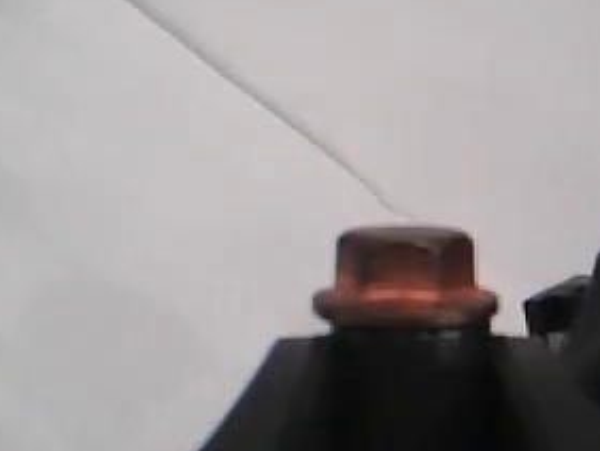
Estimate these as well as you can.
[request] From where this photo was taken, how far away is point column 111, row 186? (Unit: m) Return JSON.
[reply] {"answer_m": 0.619}
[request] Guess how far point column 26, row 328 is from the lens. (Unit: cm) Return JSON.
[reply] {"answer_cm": 50.9}
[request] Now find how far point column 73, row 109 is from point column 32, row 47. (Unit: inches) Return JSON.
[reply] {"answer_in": 2.4}
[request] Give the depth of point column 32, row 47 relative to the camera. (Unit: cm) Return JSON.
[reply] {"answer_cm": 68.8}
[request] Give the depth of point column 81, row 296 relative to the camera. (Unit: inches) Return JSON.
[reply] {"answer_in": 21.3}
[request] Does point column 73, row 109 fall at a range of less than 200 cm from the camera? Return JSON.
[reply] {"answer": true}
